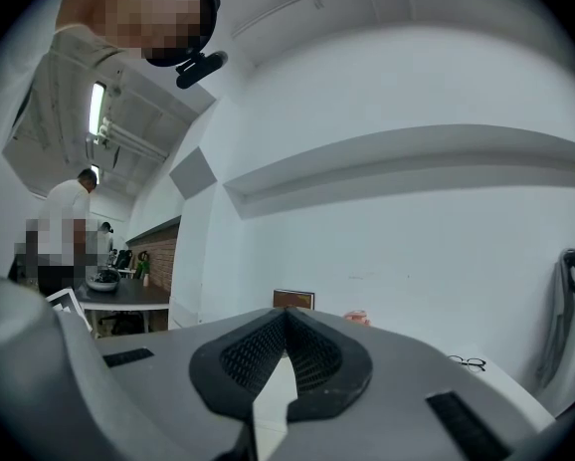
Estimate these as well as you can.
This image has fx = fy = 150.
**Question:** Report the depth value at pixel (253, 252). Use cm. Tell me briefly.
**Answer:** From where the picture was taken, pixel (253, 252) is about 71.5 centimeters away.

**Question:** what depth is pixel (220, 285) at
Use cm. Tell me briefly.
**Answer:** The estimated depth of pixel (220, 285) from the camera is 64.2 centimeters.

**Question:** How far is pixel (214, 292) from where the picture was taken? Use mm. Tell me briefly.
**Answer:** Pixel (214, 292) is at a depth of 610 millimeters.

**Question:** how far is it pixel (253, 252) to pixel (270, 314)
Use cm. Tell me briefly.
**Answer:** The estimated distance from pixel (270, 314) to pixel (253, 252) is 64.0 centimeters.

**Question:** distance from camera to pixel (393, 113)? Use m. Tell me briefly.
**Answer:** In this image, the depth of pixel (393, 113) is roughly 0.368 meters.

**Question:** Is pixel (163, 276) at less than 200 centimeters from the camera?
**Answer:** yes

